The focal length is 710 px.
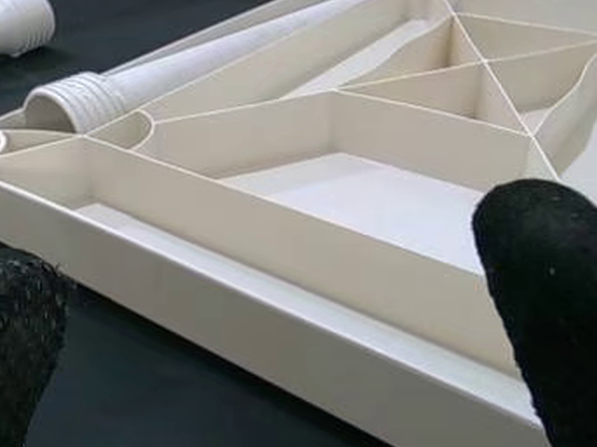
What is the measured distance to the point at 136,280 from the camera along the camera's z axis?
0.26 meters

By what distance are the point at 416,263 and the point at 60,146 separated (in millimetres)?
172

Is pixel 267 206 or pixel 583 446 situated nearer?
pixel 583 446

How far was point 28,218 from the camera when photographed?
0.948ft

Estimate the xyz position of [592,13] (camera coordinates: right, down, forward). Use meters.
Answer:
(0.220, -0.159, 0.548)

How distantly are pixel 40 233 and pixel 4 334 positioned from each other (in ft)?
0.73

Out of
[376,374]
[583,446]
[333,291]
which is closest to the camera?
[583,446]

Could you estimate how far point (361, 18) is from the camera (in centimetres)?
51.5

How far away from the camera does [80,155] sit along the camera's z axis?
322 mm

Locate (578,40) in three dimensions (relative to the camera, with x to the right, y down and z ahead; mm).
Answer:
(174, -115, 454)

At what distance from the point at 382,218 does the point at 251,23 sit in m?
0.23

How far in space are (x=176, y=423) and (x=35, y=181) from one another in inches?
5.75

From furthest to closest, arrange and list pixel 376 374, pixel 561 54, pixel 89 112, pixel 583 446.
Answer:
1. pixel 561 54
2. pixel 89 112
3. pixel 376 374
4. pixel 583 446

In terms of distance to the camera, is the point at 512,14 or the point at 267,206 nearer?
the point at 267,206

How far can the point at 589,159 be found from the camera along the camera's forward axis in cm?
37.3

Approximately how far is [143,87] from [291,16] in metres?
0.17

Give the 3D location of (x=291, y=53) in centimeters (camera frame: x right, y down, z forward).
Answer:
(-0.6, -10.8, 44.4)

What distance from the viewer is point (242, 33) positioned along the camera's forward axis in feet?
1.48

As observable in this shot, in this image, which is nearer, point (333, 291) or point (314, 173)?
point (333, 291)

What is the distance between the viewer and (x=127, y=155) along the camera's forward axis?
311mm

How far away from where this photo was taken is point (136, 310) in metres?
0.27

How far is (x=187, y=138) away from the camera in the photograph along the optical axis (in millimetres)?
342

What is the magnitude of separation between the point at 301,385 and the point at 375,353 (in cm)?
3.3
